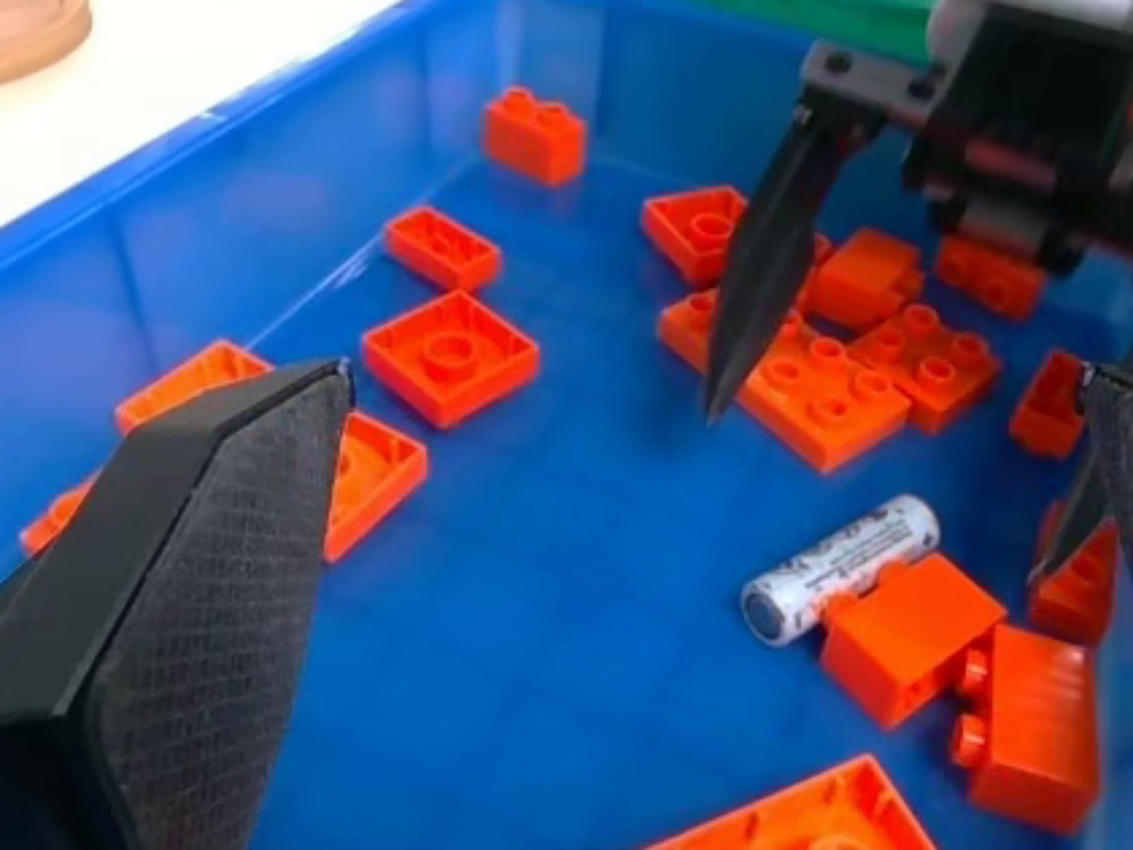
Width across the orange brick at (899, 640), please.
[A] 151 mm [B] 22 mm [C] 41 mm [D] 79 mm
[B] 22 mm
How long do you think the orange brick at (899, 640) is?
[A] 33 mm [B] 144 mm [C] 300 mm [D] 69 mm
[A] 33 mm
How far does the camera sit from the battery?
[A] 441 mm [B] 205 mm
[B] 205 mm
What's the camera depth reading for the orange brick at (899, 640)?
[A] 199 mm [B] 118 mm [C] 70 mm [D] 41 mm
[A] 199 mm
